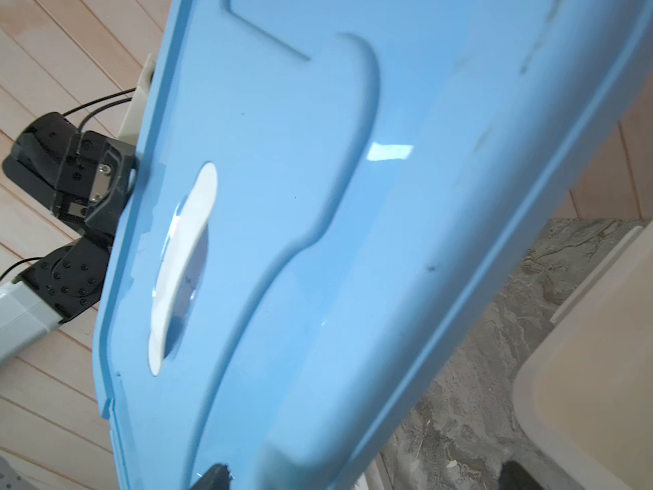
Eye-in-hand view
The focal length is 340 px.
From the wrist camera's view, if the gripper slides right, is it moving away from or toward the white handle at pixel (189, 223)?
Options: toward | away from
away from
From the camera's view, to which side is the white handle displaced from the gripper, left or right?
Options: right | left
left
